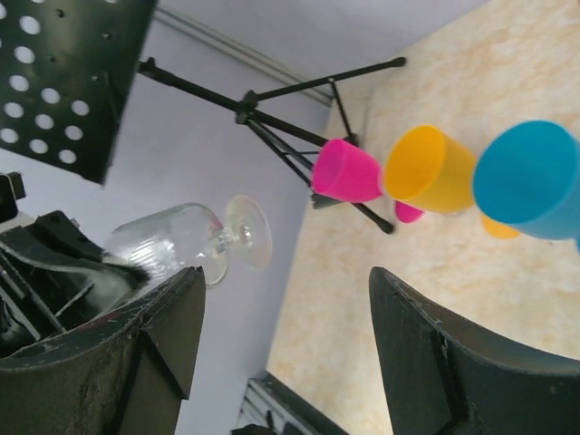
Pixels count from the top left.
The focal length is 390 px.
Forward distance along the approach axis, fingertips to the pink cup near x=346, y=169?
Around 310 mm
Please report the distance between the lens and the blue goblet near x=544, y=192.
Around 326 mm
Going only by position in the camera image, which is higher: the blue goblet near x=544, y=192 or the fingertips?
The blue goblet near x=544, y=192
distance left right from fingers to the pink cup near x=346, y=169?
74 mm right
